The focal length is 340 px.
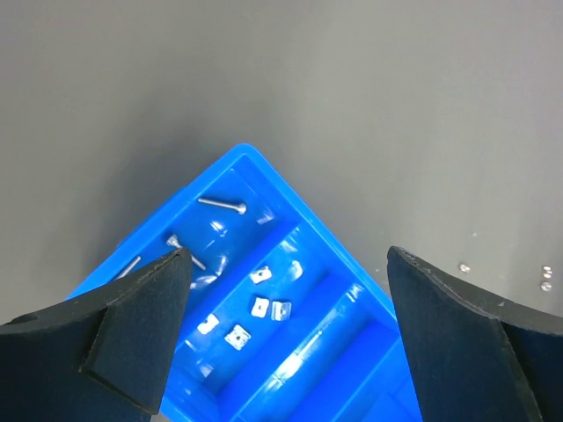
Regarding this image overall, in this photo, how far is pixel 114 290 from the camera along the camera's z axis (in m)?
0.10

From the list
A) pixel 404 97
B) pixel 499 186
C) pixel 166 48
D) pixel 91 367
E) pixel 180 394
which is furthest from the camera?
pixel 499 186

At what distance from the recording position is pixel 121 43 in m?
0.33

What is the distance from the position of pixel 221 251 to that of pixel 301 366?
0.518ft

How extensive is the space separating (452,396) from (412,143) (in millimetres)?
385

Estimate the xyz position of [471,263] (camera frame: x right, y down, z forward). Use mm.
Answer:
(249, 70, 460)

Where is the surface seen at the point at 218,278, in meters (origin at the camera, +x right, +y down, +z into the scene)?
(-0.069, 0.069, 0.354)

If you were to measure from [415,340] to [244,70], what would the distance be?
33.1cm

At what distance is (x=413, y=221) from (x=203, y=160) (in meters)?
0.27

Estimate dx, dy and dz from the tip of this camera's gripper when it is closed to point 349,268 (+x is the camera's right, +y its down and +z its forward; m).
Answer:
(0.057, 0.033, 0.163)

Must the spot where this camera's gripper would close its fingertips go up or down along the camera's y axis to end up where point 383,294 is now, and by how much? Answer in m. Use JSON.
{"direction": "down", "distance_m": 0.059}

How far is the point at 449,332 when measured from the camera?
0.09 m

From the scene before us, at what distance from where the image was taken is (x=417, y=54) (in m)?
0.43

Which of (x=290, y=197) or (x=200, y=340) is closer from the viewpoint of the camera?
(x=290, y=197)

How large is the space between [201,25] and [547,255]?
0.56 metres

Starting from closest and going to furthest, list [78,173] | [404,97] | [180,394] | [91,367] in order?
[91,367] < [180,394] < [78,173] < [404,97]

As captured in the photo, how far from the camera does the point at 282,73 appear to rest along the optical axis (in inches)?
14.95

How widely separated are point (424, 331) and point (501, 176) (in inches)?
18.06

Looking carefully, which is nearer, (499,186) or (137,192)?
(137,192)

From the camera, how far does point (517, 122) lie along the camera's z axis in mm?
485

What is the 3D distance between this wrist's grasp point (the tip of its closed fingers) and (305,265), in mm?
238

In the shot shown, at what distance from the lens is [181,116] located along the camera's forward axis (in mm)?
348

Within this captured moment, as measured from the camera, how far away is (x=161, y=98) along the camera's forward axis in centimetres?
34.3

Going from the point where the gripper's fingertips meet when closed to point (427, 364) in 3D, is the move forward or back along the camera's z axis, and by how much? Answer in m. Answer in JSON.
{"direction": "back", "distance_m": 0.044}

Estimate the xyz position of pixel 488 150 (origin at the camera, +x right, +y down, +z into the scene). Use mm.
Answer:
(279, -84, 469)

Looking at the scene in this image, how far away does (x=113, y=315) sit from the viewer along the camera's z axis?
0.08 m
